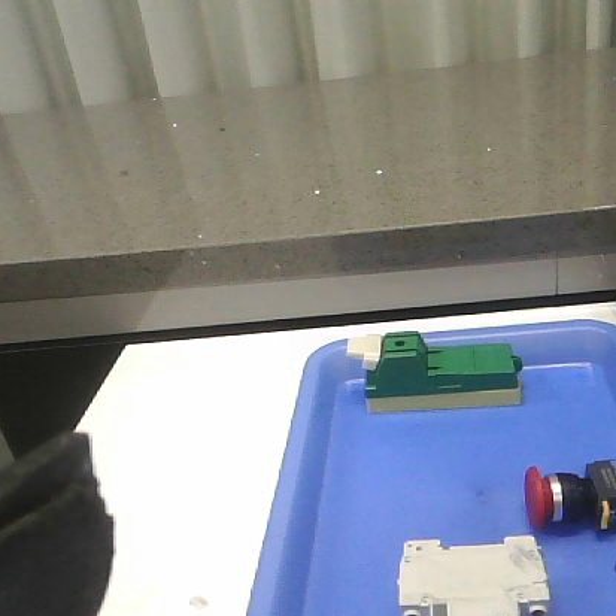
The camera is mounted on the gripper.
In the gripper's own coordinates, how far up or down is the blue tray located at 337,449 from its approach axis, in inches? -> 8in down
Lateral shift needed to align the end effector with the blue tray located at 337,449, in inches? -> 1in left
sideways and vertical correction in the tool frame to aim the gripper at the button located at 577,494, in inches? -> 5in right, 7in down
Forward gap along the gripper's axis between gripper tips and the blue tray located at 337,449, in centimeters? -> 37cm
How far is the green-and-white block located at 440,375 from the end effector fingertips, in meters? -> 0.43m
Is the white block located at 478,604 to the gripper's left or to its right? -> Right
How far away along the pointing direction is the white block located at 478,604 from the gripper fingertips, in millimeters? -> 194mm
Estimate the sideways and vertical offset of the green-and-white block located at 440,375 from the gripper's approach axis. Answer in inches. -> 2in right, 6in down
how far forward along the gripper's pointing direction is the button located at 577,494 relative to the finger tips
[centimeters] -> 27cm
